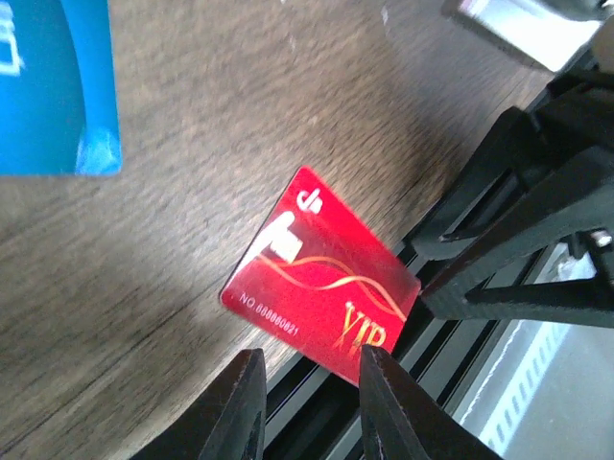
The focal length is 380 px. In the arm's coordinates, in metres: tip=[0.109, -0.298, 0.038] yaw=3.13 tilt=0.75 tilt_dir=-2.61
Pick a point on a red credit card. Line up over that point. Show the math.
Red credit card: at (317, 282)
Going straight down, the gripper lands at: (249, 335)
Gap right in the image ≈ 0.027 m
Gap up in the image ≈ 0.014 m
Image right, in the arm's axes = (cos(yaw), sin(yaw)) = (cos(3.13), sin(3.13)) = (-1.000, 0.012)
Image up, in the arm's axes = (-sin(yaw), cos(yaw)) = (-0.012, -1.000)
Move = gap right · image right + gap up · image up = 0.027 · (-1.000, 0.012) + 0.014 · (-0.012, -1.000) = (-0.027, -0.014) m
New position = tip + move = (0.109, -0.298) + (-0.027, -0.014) = (0.082, -0.312) m
Distance to move = √((-0.027)² + (-0.014)²) = 0.030 m
Already lined up (within 0.02 m)? 0.030 ≥ 0.02, so no
